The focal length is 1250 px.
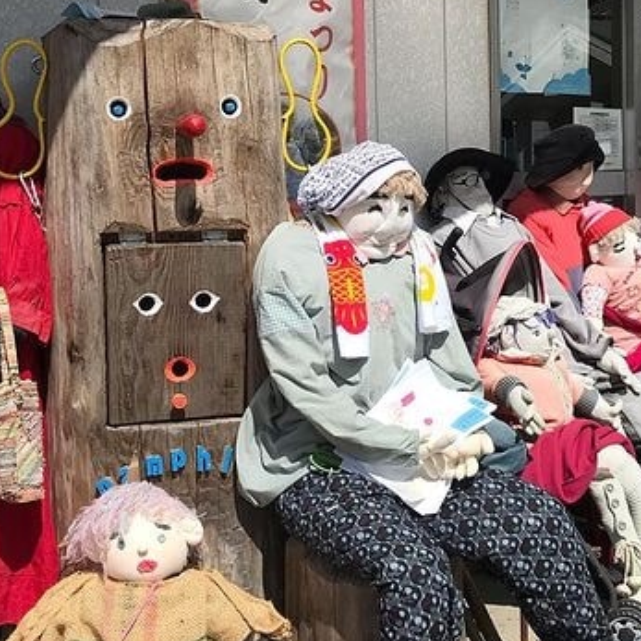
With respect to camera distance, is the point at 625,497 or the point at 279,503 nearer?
the point at 279,503

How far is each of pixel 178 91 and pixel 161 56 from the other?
0.31 feet

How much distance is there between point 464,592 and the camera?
10.8 ft

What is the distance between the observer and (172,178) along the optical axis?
3183mm

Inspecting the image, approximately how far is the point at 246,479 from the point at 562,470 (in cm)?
98

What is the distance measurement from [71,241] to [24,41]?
52 centimetres

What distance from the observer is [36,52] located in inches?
131

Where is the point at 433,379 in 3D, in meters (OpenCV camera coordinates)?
(0.29, 0.15, 3.20)

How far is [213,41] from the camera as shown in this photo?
10.4 ft

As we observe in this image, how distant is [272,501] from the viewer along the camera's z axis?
3140 mm

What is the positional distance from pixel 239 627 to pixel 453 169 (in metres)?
2.08

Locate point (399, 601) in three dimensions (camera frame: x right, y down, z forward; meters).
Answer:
(0.18, 0.62, 2.79)

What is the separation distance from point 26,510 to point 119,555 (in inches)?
18.7

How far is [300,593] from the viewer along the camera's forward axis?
3089mm

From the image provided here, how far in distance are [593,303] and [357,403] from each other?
1.65 metres

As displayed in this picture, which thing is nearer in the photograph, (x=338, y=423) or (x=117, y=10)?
(x=338, y=423)

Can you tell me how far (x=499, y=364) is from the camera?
3.85m

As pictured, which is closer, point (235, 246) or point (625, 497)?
point (235, 246)

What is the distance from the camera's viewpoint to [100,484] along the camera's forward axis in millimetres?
3108

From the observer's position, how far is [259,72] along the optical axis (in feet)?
10.6

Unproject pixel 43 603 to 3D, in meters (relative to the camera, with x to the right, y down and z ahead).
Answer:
(-0.61, 0.62, 2.79)
